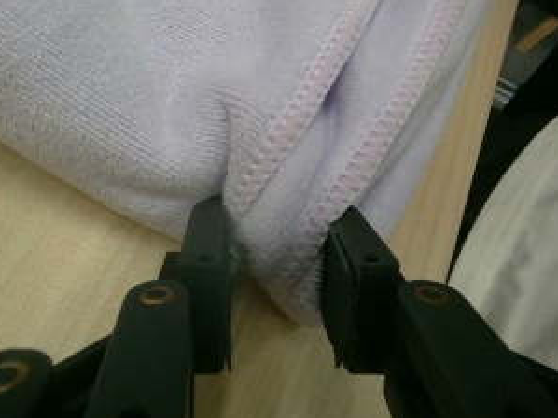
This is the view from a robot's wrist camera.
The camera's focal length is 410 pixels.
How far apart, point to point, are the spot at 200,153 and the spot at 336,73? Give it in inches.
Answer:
1.4 in
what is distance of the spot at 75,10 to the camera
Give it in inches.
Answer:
3.4 in
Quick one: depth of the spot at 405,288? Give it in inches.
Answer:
2.9 in
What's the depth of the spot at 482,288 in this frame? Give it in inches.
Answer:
8.0 in
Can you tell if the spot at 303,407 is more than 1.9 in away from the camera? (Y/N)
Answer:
Y
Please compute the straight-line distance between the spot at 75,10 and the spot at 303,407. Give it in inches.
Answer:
4.4 in
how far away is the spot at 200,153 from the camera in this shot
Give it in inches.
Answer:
3.5 in
